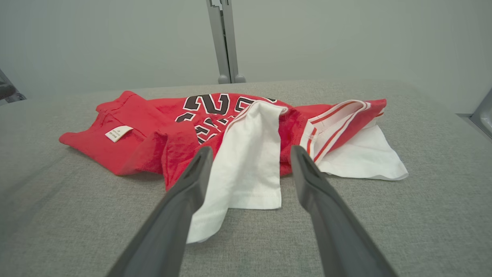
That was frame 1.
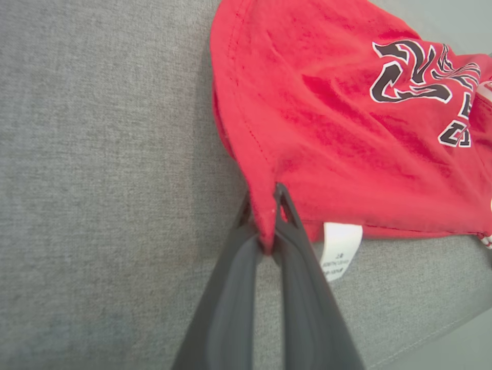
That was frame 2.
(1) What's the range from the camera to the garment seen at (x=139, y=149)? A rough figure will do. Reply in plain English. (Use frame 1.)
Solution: The estimated depth of the garment seen at (x=139, y=149) from the camera is 212 millimeters.
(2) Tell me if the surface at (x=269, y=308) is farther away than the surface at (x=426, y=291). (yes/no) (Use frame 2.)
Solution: No
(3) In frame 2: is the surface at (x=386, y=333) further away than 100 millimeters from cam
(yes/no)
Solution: Yes
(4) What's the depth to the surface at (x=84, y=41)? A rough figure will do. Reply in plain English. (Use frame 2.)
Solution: The depth at the surface at (x=84, y=41) is 124 millimeters.
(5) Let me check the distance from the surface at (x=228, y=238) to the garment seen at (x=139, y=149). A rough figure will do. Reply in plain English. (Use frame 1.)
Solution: The vector from the surface at (x=228, y=238) to the garment seen at (x=139, y=149) has a length of 131 millimeters.
